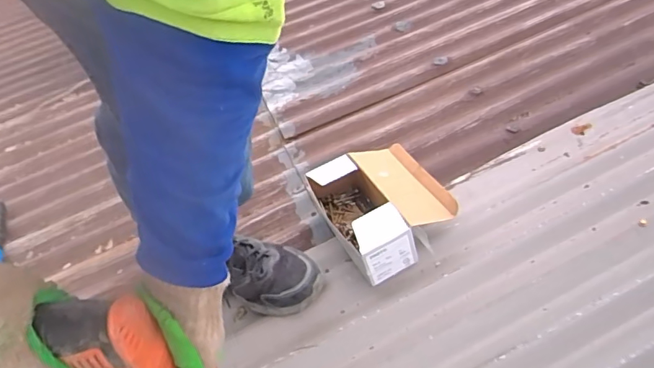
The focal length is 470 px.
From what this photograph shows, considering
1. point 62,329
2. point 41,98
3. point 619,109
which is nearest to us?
point 62,329

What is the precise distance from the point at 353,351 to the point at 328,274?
144 millimetres

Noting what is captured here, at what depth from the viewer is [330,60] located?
1.27 metres

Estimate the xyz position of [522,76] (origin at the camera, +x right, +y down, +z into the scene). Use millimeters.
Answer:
(443, -243, 1037)

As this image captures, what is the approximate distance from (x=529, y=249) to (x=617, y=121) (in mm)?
355

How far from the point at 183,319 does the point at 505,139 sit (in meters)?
0.70

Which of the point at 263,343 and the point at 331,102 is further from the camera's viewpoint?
the point at 331,102

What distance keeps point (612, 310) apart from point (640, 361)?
70 millimetres

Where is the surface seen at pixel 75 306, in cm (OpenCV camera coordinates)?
(-19.6, 9.8, 39.6)

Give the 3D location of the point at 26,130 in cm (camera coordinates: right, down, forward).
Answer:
(-82.7, -14.6, 145.0)

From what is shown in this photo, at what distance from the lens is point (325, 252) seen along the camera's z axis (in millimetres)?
809

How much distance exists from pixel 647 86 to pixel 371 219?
0.69 meters

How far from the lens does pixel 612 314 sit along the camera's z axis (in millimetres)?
572

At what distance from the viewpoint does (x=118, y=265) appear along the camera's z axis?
37.45 inches

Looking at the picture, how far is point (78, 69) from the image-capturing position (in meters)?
1.67

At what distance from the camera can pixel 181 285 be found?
1.320 feet

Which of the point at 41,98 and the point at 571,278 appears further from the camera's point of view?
the point at 41,98

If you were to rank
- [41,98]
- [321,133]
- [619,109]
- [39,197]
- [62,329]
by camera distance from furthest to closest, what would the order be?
[41,98]
[39,197]
[321,133]
[619,109]
[62,329]

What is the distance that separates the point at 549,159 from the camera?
83.1cm

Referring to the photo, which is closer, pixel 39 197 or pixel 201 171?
pixel 201 171

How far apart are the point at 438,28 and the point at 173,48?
1.14m

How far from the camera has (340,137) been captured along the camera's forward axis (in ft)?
3.43

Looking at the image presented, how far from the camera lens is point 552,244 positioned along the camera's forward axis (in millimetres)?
695
